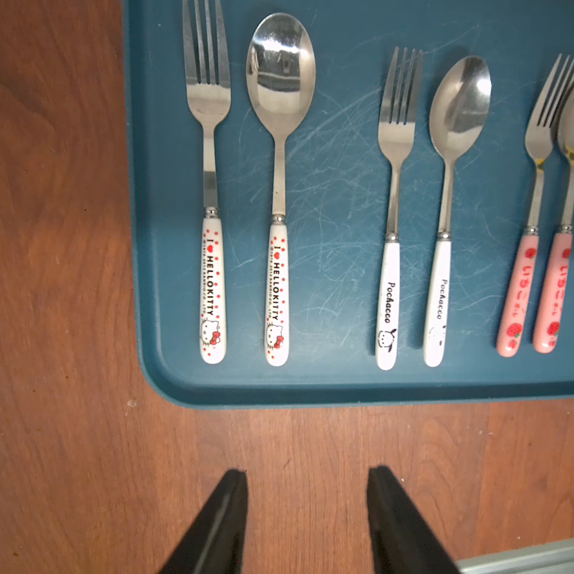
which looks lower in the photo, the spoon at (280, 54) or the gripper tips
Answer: the gripper tips
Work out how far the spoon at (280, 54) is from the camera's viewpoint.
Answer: 0.16 m
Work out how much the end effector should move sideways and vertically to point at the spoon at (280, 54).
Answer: left 0.02 m; up 0.11 m
